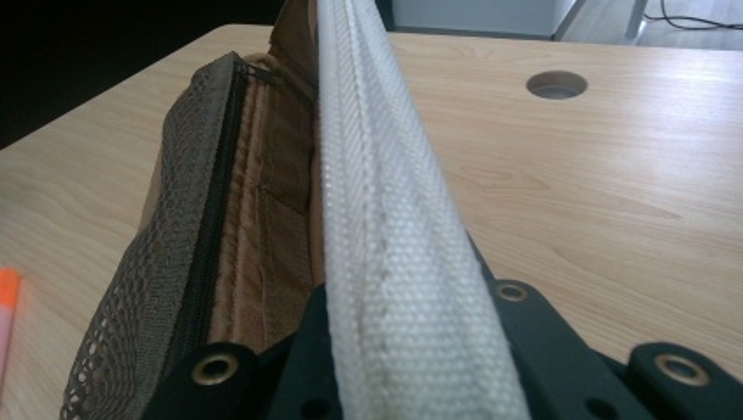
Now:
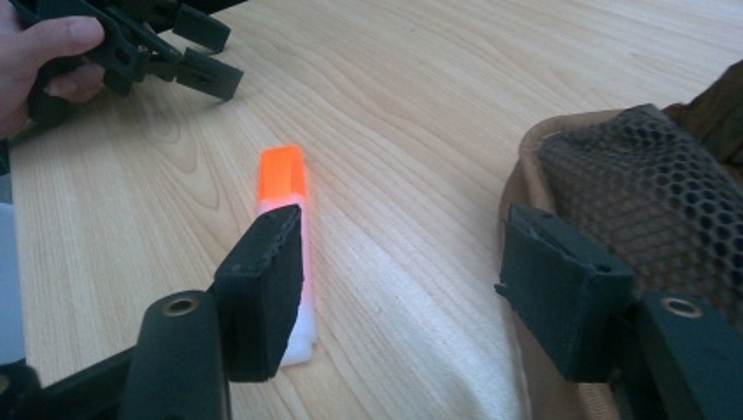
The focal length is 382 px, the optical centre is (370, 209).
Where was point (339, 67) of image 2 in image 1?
[68, 190]
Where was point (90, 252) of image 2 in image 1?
out of view
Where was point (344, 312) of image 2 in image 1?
[25, 378]
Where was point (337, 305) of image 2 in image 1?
[21, 375]
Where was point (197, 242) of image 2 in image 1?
out of view
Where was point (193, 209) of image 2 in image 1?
out of view
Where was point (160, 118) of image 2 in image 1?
out of view
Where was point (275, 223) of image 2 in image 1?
on the gripper
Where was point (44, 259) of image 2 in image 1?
out of view
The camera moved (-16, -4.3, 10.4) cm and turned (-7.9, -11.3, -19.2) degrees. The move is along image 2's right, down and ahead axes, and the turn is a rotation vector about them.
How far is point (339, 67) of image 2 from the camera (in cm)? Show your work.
Match in image 1: (68, 190)
Lens distortion: small
Without the rotation = (68, 190) rotated by (7.9, 11.3, 19.2) degrees = (195, 64)
Parallax in x = 195 - 339 = -144 px
Pixels from centre = 195 - 370 = -175 px
Depth = (focal length * move right - pixels from centre * move ahead) / parallax = (382 * (-16) - (-175) * 10.4) / (-144) = (-6112 - (-1820)) / (-144) = -4292 / (-144) = 29.8 cm
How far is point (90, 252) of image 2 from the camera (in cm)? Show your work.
Match in image 1: out of view, so can't triangulate
Estimated depth: about 20.2 cm
